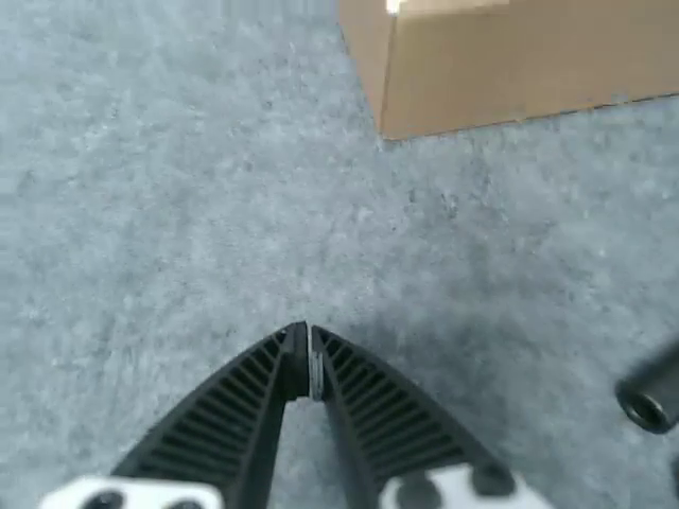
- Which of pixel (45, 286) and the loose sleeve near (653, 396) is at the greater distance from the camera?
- Pixel (45, 286), I'd say.
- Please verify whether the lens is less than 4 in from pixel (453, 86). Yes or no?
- no
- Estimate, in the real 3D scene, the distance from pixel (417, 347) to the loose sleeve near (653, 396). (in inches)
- Looks like 3.1 in.
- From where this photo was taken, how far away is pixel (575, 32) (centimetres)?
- Roughly 19.6 cm.
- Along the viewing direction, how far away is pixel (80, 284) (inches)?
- Roughly 7.5 in.
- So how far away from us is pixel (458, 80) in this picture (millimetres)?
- The camera is 200 mm from pixel (458, 80).
